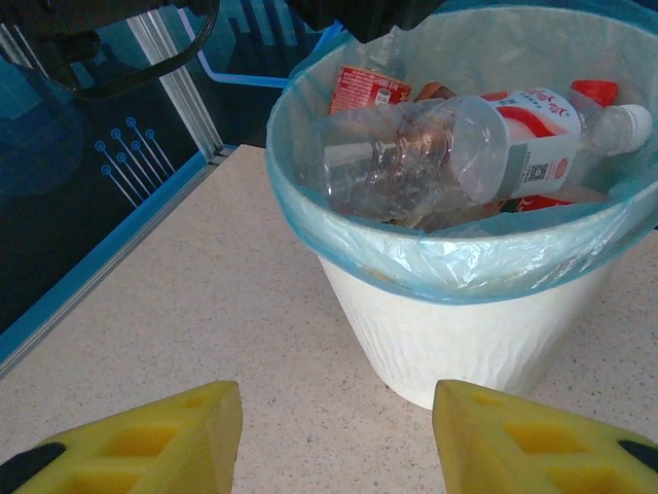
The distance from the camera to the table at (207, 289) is 60.4 centimetres.
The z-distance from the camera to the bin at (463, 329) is 25.5 centimetres.
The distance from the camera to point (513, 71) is 35.0 centimetres.
